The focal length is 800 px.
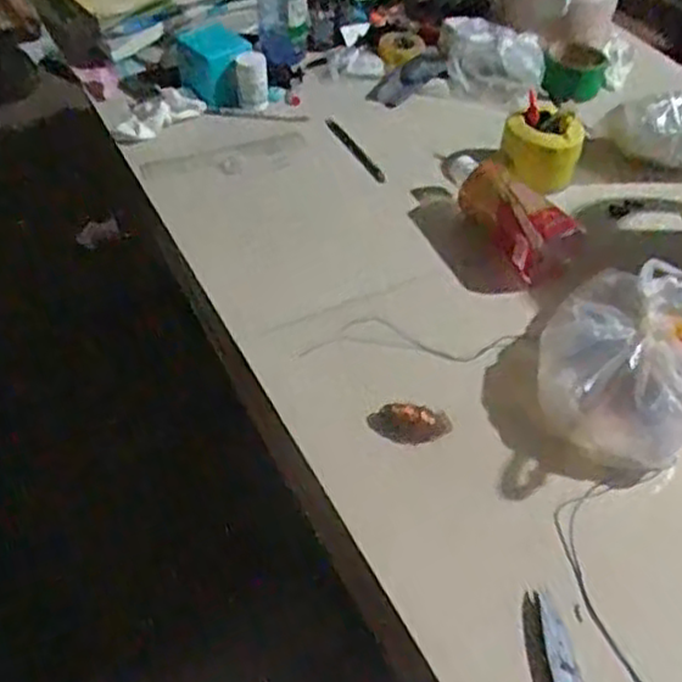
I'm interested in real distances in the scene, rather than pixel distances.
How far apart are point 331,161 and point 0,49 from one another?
105.4 cm

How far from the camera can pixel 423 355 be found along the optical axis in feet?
2.413

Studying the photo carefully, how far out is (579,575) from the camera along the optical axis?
589 millimetres

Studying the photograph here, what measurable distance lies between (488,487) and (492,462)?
0.080ft

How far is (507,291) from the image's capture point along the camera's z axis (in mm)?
805

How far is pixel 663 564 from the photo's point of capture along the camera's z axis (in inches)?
23.54

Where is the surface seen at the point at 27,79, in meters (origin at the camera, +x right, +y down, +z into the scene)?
(-0.678, -0.564, 1.730)

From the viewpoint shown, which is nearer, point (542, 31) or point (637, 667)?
point (637, 667)

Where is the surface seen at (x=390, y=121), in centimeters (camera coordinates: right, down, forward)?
(6.4, -28.4, 103.5)

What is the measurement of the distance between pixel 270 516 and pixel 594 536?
285 mm

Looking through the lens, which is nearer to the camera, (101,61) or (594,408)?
(594,408)

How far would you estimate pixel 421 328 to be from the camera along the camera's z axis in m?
0.753

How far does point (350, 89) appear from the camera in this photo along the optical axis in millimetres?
1064

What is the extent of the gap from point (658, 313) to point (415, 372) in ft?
0.700

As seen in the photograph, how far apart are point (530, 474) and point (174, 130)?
24.03 inches

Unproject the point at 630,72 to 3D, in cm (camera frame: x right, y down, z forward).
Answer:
(39.6, -36.7, 110.1)

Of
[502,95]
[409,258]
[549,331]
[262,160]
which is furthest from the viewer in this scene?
[502,95]

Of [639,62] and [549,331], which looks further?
[639,62]

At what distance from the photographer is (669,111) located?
89.0 centimetres

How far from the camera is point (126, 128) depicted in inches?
38.07

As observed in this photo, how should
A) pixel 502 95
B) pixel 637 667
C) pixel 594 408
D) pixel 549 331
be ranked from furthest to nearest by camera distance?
pixel 502 95, pixel 549 331, pixel 594 408, pixel 637 667

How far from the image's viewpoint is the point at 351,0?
1.222 meters

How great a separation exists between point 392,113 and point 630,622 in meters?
0.706
